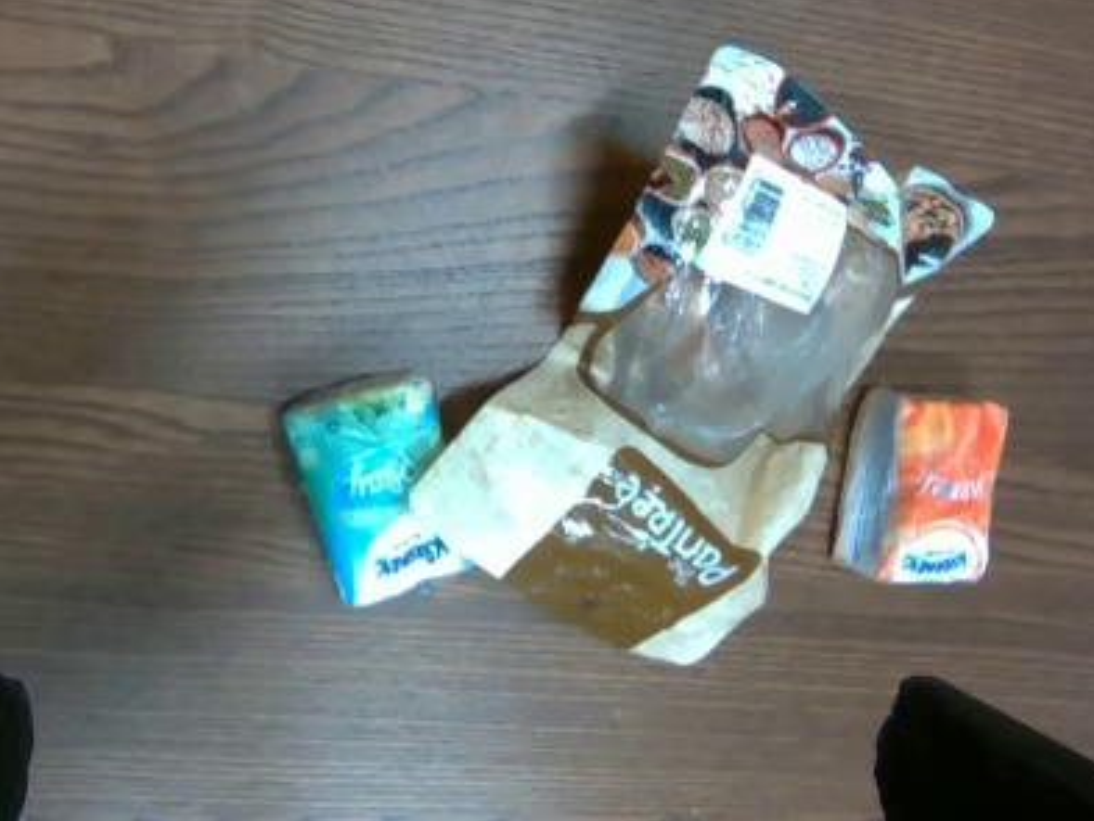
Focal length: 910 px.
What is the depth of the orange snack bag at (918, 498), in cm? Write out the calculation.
Real size: about 7.2 cm
Edge pixels: (906, 581), (933, 400)
Size in pixels = sqrt((933 - 906)^2 + (581 - 400)^2) = 183 px
Distance = focal length * real size / size in pixels = 910 * 7.2 / 183 = 35.8 cm
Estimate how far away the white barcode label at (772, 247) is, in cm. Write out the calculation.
Real size: about 3.8 cm
Edge pixels: (753, 290), (802, 181)
Size in pixels = sqrt((802 - 753)^2 + (290 - 181)^2) = 120 px
Distance = focal length * real size / size in pixels = 910 * 3.8 / 120 = 28.8 cm
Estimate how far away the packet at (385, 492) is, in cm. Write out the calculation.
Real size: about 7.6 cm
Edge pixels: (349, 381), (416, 585)
Size in pixels = sqrt((416 - 349)^2 + (585 - 381)^2) = 215 px
Distance = focal length * real size / size in pixels = 910 * 7.6 / 215 = 32.2 cm
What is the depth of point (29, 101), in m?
0.308
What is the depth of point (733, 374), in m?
0.319
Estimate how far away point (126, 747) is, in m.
0.336
